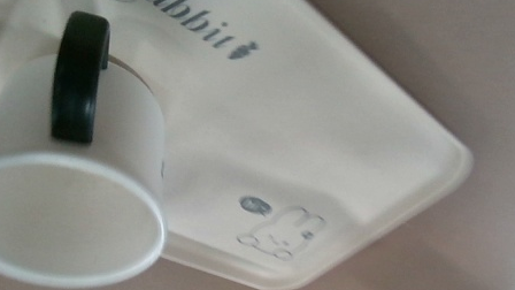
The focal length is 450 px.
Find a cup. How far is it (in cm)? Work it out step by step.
Location: (53, 205)
Opposite edges: (19, 280), (135, 76)
Size in the image = sqrt((135 - 19)^2 + (280 - 76)^2) = 235 px
Physical size: about 12.2 cm
Distance = focal length * physical size / size in the image = 450 * 12.2 / 235 = 23.4 cm
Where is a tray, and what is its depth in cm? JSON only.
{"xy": [300, 153], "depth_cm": 30.2}
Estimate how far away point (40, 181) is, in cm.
23.7
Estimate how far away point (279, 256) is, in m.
0.392
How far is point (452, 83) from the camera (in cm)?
27.8
